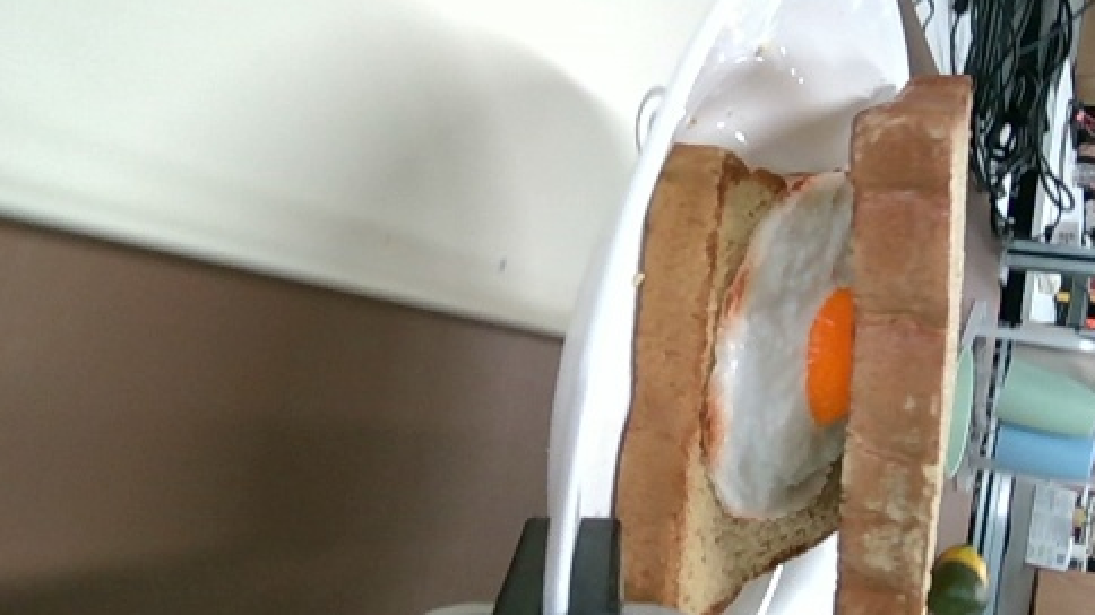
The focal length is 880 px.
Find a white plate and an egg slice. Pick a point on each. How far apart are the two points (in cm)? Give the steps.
White plate: at (799, 48), depth ≈ 19.5 cm
Egg slice: at (779, 392), depth ≈ 18.4 cm
Difference in the image plane ≈ 7.5 cm
Depth difference = 19.5 - 18.4 = 1.1 cm
Distance = √(difference in the image plane² + depth difference²) = √(7.5² + 1.1²) = 7.6 cm
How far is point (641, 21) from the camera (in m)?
0.347
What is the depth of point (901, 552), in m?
0.164
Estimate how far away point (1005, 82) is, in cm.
109.4
